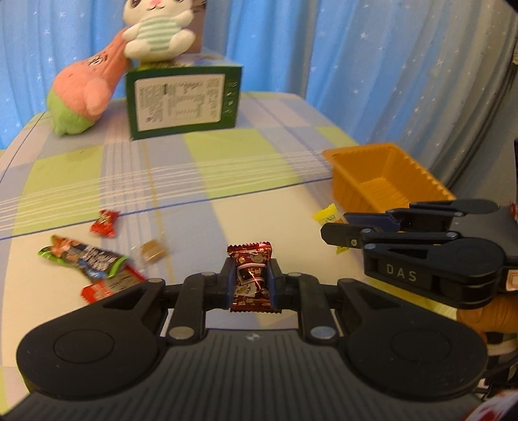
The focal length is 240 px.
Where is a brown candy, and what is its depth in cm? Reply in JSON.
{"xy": [152, 251], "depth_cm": 23.7}
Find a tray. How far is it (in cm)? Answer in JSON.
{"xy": [385, 174], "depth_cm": 43.0}
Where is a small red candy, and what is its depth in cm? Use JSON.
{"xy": [104, 223], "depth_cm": 24.2}
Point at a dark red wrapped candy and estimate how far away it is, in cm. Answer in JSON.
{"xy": [250, 259], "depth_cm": 15.2}
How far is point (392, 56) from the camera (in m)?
0.65
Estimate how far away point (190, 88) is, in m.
0.37
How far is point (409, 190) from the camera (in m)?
0.39
